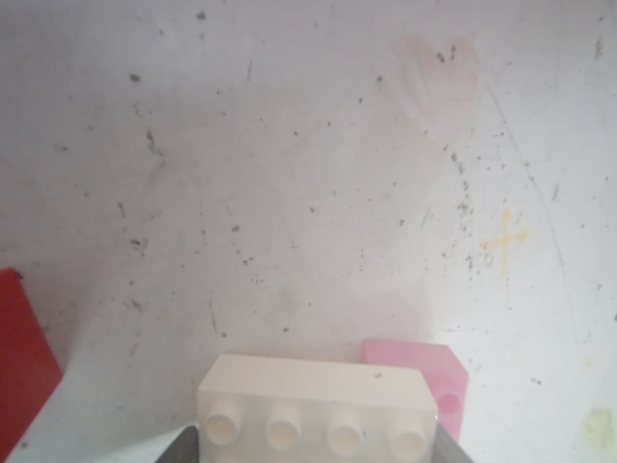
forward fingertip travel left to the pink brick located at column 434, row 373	19 mm
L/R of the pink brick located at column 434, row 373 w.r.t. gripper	right
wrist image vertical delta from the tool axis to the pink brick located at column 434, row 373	up 6 mm
